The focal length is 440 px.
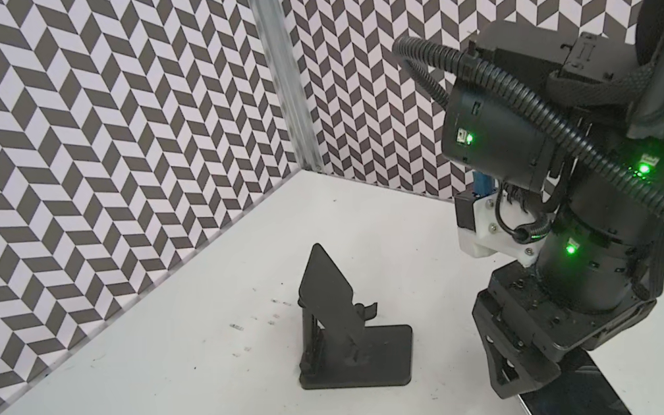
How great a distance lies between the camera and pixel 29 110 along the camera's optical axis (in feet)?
1.807

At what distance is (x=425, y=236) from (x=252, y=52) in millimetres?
392

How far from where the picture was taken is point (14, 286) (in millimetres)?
562

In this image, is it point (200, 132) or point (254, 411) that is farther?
point (200, 132)

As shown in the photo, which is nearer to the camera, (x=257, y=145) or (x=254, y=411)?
(x=254, y=411)

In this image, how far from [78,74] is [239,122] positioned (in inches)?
8.94

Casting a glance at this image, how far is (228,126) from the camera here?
0.741 metres

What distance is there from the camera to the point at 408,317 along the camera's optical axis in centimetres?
48.5

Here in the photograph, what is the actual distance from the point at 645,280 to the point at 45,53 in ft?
1.973

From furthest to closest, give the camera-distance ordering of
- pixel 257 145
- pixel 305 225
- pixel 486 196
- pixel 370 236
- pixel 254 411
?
pixel 257 145
pixel 305 225
pixel 370 236
pixel 254 411
pixel 486 196

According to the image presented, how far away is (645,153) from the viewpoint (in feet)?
0.589

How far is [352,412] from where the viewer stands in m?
0.409

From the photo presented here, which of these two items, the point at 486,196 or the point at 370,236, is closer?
the point at 486,196

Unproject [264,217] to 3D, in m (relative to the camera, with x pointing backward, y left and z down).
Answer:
(-0.715, 0.096, 0.021)

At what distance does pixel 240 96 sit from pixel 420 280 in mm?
409

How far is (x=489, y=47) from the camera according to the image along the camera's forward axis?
0.724 feet

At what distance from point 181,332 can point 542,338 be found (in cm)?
44.3

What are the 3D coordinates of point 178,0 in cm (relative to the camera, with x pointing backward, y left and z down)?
(-65.2, 18.7, -24.3)

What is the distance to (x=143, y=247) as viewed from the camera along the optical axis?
66.5 centimetres

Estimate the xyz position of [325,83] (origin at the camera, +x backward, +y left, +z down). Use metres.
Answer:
(-0.770, -0.001, -0.185)

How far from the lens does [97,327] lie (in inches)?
24.77

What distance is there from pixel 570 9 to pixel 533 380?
1.393 feet

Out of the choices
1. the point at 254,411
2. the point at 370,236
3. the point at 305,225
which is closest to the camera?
the point at 254,411
